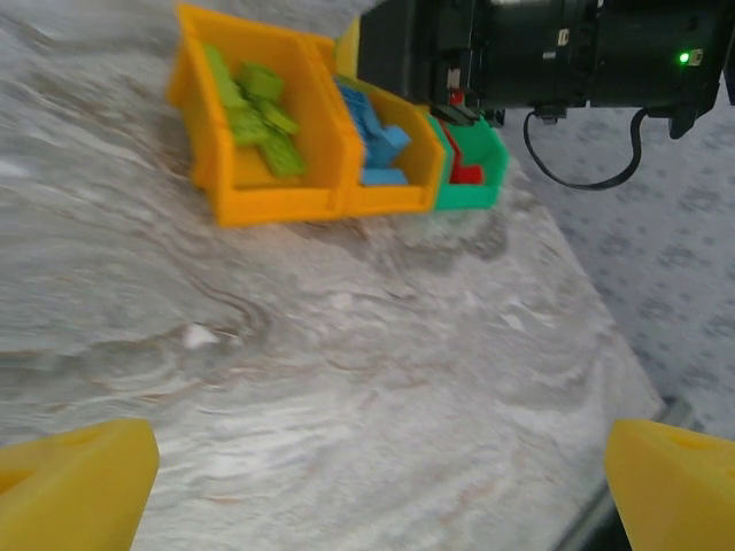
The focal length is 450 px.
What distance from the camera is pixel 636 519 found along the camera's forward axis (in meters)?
0.08

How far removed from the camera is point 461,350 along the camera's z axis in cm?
46.9

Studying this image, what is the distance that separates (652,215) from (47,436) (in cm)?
76.0

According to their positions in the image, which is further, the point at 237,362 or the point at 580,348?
the point at 580,348

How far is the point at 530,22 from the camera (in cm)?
23.1

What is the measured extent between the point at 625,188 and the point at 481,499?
0.53m

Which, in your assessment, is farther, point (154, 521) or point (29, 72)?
point (29, 72)

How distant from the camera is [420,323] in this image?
1.496 ft

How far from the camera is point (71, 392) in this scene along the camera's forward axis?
0.890 ft

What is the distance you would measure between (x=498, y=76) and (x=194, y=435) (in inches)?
11.40

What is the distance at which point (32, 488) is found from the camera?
64 millimetres

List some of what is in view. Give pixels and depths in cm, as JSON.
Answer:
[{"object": "green container", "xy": [488, 189], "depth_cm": 55.5}]

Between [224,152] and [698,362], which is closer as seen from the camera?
[224,152]

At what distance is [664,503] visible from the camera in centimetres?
7.5

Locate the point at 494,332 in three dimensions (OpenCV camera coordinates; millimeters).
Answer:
(138, 64, 512)

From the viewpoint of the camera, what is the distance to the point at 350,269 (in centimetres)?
43.8

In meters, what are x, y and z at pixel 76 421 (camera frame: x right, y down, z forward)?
(-0.177, 0.087, 0.266)

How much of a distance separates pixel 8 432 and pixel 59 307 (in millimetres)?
78
